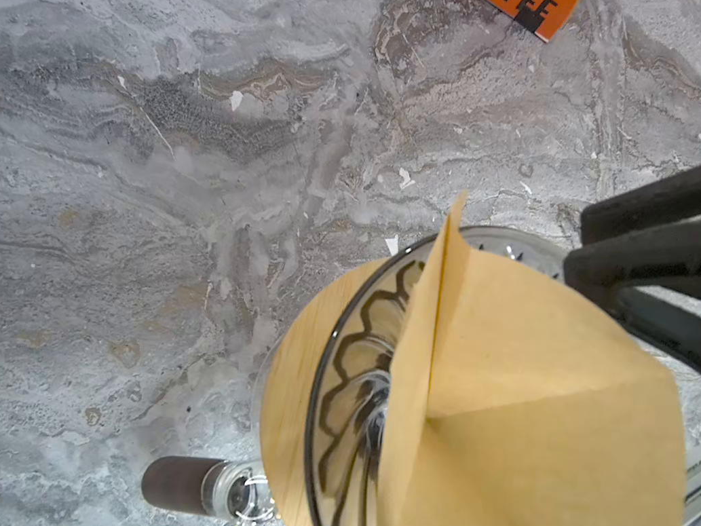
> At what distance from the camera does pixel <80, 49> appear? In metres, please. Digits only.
0.290
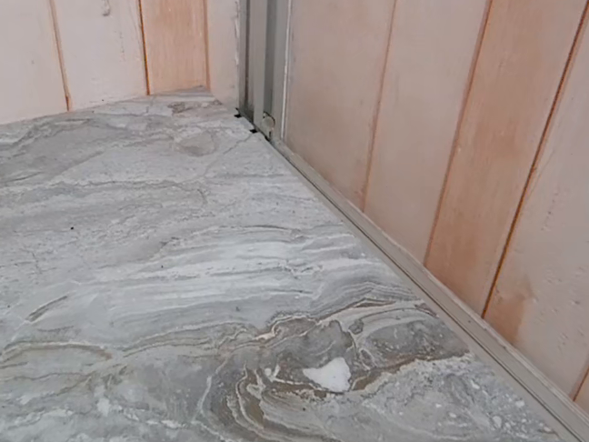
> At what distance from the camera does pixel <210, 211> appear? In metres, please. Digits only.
0.378
